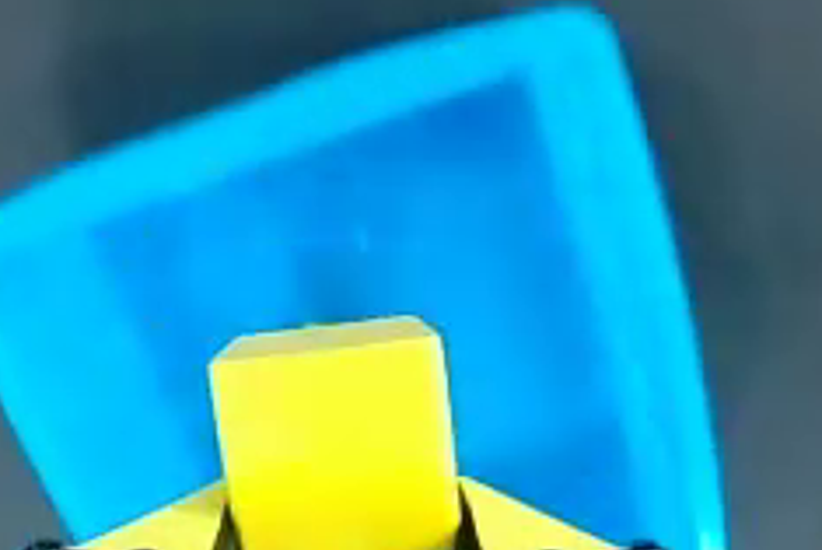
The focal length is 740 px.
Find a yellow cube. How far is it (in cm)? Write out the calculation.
Position in the image: (337, 457)
Endpoints: (224, 461), (450, 431)
Apparent size = sqrt((450 - 224)^2 + (461 - 431)^2) = 228 px
Actual size ≈ 3.3 cm
Depth = focal length * actual size / apparent size = 740 * 3.3 / 228 = 10.7 cm
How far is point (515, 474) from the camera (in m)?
0.243
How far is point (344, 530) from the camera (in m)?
0.101
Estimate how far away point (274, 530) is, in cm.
10.1
